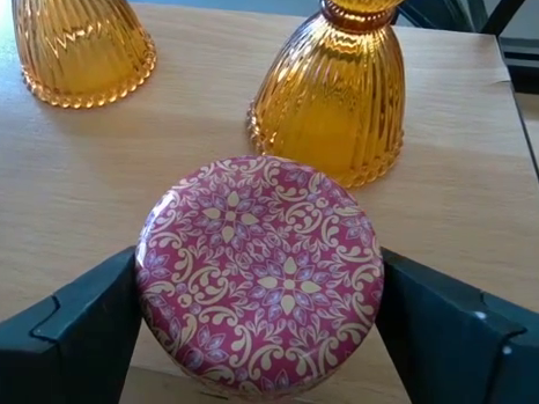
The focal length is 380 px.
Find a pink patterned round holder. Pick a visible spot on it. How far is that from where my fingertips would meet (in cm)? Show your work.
Where the fingertips would meet: at (262, 260), depth ≈ 10.9 cm
Pink patterned round holder: at (260, 264), depth ≈ 8.7 cm
Forward = object depth - fingertip depth = 8.7 - 10.9 = -2.2 cm
Right of the fingertips ≈ -0.3 cm
Down from the fingertips ≈ -0.3 cm
Straight-line distance = √(forward² + right² + down²) = √((-2.2)² + (-0.3)² + (-0.3)²) = 2.2 cm
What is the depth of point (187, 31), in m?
0.210
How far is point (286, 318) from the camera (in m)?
0.081
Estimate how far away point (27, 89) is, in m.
0.188
